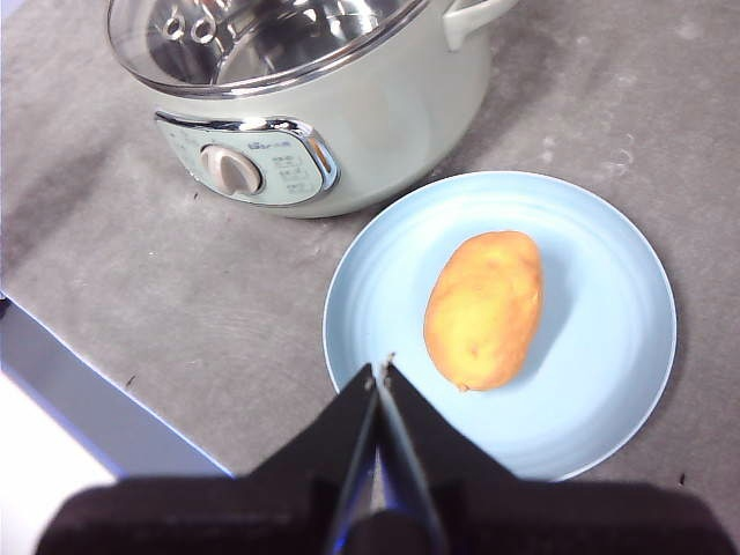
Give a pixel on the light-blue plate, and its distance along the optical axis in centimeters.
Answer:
(613,382), 28.9 centimeters

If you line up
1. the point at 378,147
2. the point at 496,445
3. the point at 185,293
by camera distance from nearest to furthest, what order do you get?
the point at 496,445
the point at 378,147
the point at 185,293

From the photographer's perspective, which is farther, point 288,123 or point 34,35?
point 34,35

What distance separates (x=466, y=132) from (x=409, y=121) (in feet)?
0.323

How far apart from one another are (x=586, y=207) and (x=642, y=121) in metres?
0.096

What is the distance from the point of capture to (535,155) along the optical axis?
380 mm

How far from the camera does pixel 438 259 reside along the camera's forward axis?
353 mm

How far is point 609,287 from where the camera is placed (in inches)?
12.39

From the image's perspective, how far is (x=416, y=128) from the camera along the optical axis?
0.329 m

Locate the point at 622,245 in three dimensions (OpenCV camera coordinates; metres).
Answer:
(0.146, -0.018, 0.314)

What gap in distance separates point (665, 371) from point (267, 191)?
25.4 centimetres

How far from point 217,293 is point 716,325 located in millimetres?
326

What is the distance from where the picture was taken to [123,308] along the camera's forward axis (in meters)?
0.407

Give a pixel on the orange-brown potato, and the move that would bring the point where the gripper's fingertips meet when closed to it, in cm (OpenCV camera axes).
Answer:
[485, 308], offset (5.5, -0.9, 13.5)

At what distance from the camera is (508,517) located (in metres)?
0.054

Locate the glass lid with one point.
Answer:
(254,41)

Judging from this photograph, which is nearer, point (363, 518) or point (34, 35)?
point (363, 518)

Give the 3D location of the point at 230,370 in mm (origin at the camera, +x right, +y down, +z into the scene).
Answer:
(-102, 65, 358)

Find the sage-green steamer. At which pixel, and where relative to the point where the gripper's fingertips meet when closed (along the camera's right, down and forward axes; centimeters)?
(382, 128), offset (0.2, -11.5, 18.1)

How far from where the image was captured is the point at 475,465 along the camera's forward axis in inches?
3.28

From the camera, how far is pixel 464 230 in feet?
1.174
